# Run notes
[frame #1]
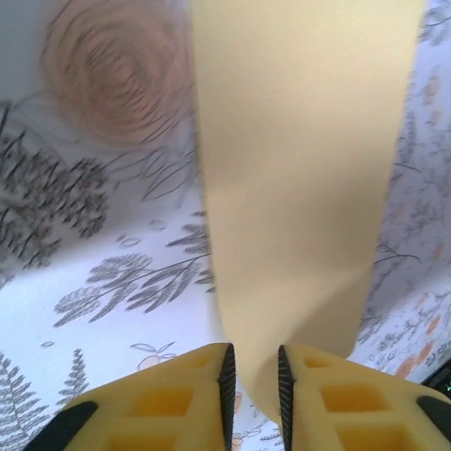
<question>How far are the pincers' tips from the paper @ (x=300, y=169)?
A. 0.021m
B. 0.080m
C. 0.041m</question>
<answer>B.</answer>
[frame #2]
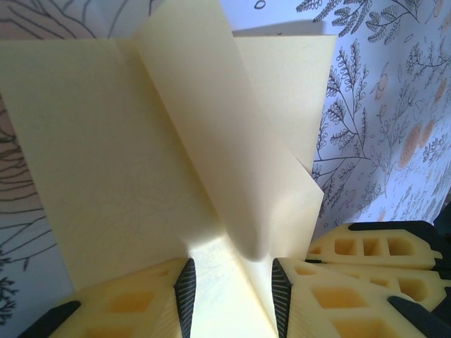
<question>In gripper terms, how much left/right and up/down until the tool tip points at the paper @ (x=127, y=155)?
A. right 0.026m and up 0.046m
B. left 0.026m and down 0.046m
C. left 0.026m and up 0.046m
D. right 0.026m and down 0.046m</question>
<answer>C.</answer>
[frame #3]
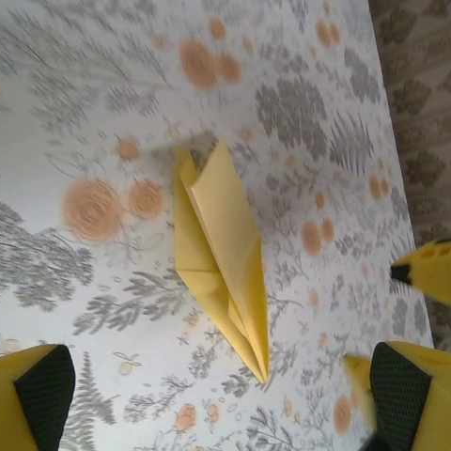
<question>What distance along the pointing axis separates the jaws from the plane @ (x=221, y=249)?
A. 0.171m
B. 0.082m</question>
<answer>A.</answer>
